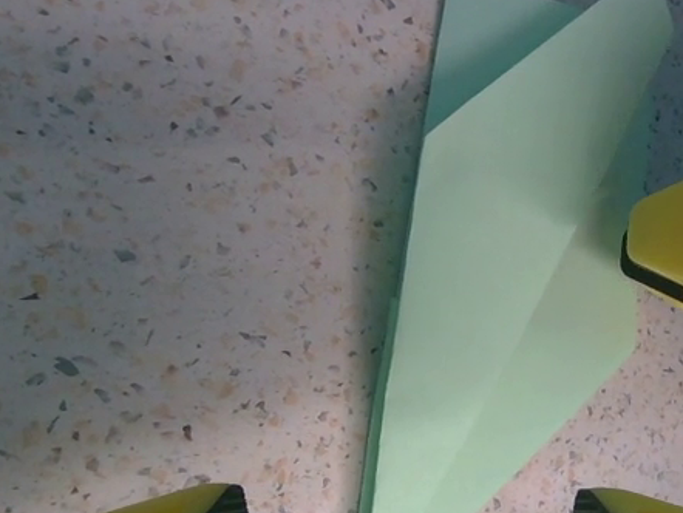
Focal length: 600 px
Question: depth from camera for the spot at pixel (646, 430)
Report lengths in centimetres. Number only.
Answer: 20.1

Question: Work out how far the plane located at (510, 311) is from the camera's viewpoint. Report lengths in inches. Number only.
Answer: 7.0

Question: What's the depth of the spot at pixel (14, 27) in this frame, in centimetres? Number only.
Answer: 13.4

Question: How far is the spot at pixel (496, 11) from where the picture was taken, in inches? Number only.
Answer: 7.3

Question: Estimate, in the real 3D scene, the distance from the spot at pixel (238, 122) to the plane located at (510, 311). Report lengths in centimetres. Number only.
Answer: 9.4

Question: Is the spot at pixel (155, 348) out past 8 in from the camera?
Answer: No

